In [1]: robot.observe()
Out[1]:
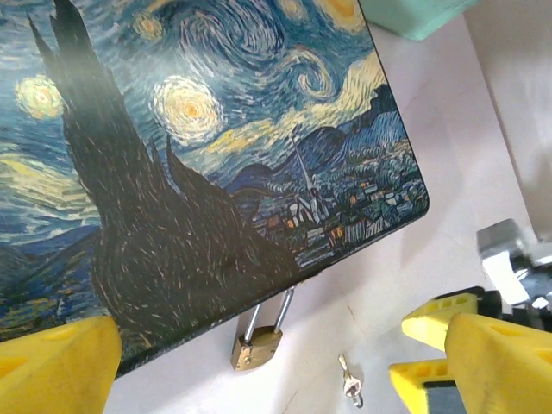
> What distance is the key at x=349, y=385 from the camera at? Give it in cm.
27.1 cm
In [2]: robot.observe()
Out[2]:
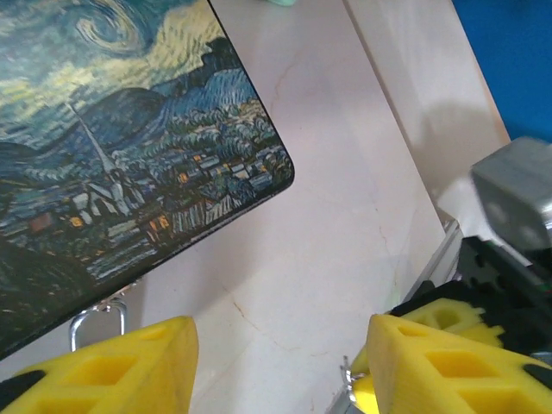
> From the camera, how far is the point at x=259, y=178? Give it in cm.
18.3 cm
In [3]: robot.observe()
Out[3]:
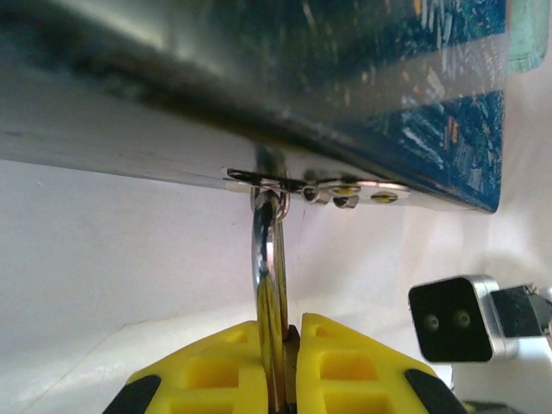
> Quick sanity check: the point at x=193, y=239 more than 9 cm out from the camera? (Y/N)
Y
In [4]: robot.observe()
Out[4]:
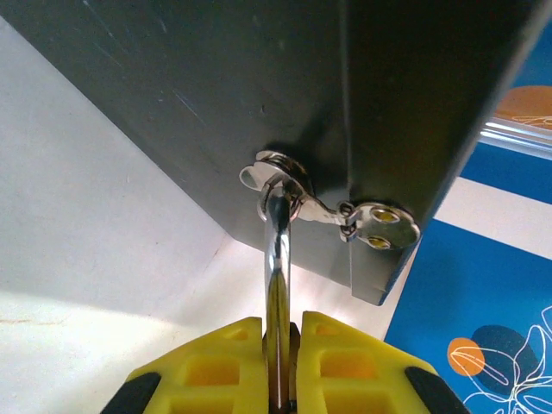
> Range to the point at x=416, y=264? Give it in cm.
65.9 cm
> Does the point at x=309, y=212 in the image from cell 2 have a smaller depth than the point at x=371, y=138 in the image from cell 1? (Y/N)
N
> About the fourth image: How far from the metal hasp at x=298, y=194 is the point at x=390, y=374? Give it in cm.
3.9 cm
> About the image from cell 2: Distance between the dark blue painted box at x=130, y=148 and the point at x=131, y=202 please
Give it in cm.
2.3 cm
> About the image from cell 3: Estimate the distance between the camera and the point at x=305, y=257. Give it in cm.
18.5 cm
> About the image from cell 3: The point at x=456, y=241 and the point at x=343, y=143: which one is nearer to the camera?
The point at x=343, y=143
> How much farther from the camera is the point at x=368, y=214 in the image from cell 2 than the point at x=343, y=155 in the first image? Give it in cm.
21.8 cm
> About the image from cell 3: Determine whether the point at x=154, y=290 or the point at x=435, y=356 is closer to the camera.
The point at x=154, y=290
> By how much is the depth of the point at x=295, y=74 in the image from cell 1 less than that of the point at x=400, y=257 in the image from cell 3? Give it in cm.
11.8 cm
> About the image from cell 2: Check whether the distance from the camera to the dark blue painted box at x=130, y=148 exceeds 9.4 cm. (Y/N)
Y
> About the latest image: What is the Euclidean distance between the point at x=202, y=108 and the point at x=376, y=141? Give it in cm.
3.4 cm
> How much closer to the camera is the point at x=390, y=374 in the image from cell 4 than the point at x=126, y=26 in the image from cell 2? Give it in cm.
9.1 cm
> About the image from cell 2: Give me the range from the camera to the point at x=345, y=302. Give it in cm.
33.9 cm
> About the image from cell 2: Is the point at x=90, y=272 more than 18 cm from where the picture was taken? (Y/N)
N
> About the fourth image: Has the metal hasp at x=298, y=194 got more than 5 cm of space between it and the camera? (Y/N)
Y
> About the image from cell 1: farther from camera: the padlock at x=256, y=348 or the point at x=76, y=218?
The padlock at x=256, y=348
